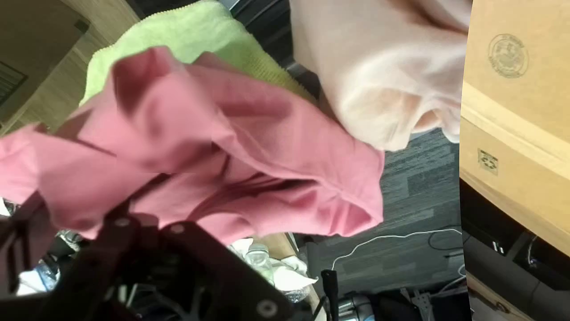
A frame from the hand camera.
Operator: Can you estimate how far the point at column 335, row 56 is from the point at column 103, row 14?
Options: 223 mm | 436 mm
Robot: 223 mm
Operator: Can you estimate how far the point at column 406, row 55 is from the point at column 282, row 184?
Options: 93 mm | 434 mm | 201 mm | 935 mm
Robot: 93 mm
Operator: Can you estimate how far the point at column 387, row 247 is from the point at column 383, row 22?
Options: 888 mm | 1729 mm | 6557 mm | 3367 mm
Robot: 1729 mm
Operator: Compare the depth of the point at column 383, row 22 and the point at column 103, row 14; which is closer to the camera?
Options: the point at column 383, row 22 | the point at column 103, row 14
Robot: the point at column 383, row 22
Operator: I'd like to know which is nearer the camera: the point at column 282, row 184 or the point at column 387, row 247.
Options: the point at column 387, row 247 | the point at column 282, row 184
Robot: the point at column 282, row 184
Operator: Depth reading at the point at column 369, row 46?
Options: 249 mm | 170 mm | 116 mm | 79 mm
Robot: 170 mm
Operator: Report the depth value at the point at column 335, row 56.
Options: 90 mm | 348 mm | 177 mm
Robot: 177 mm
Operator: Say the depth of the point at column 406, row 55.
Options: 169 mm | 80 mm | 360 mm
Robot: 169 mm
